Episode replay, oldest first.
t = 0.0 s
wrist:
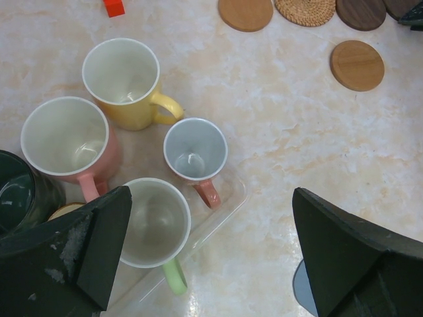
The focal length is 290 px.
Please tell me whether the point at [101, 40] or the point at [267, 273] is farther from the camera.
The point at [101, 40].
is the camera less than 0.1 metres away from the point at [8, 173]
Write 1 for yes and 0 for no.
0
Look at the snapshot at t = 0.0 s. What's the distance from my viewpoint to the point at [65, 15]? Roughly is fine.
0.43 metres.
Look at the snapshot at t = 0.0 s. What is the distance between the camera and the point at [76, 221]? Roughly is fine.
0.09 metres.
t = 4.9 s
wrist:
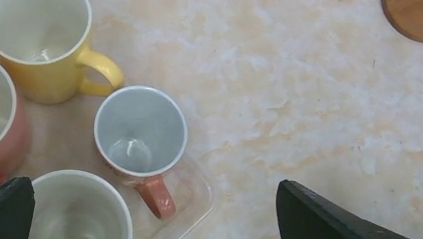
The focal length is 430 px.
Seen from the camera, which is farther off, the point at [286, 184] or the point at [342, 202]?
The point at [342, 202].
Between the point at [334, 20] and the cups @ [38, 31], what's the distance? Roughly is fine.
0.31 metres.
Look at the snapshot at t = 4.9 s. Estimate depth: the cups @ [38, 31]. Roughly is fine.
0.38 metres.
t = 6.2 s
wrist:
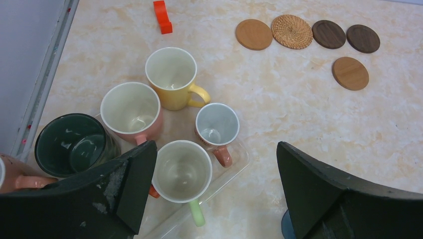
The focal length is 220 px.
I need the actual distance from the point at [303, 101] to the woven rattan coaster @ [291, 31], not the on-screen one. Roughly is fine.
0.19 metres.
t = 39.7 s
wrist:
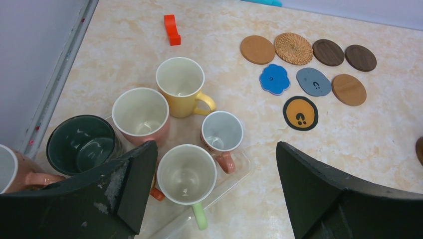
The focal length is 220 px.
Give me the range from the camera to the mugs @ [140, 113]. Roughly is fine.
0.39 metres.
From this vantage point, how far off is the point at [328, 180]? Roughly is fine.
0.08 metres.
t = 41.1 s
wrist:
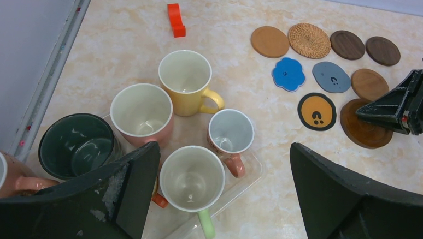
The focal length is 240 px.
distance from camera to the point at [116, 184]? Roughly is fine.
0.09 metres.
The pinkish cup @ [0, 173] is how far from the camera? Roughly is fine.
0.29 metres.
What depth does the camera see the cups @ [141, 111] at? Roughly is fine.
0.40 metres.
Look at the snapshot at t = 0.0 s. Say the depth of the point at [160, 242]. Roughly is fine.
0.35 metres.
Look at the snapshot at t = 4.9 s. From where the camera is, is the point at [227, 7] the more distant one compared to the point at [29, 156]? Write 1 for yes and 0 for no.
1
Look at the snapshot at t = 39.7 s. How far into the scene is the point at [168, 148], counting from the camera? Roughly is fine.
0.41 metres.
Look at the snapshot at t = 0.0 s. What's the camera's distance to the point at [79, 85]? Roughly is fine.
0.40 metres.
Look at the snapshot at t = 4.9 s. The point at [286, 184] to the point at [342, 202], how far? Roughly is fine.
0.30 metres.
